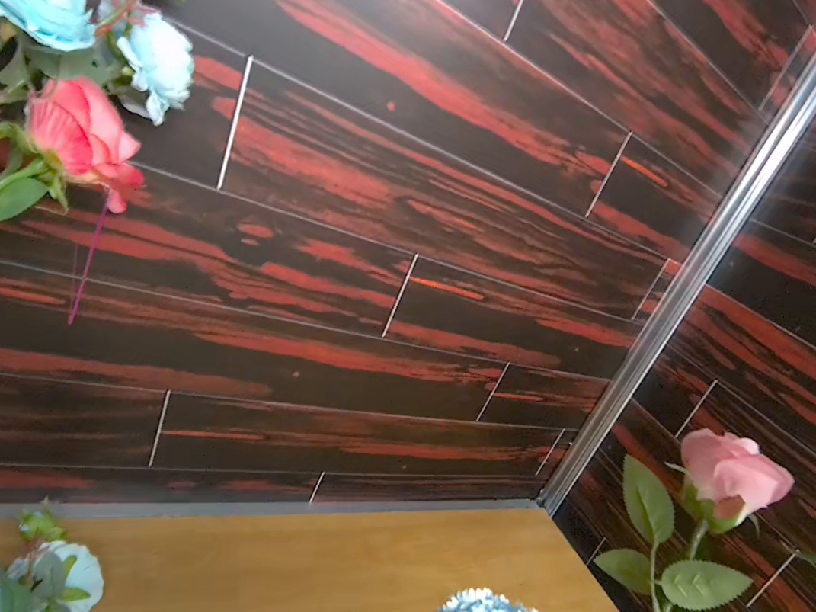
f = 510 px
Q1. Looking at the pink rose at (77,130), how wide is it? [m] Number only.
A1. 0.048

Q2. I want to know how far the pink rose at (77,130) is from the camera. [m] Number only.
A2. 0.313

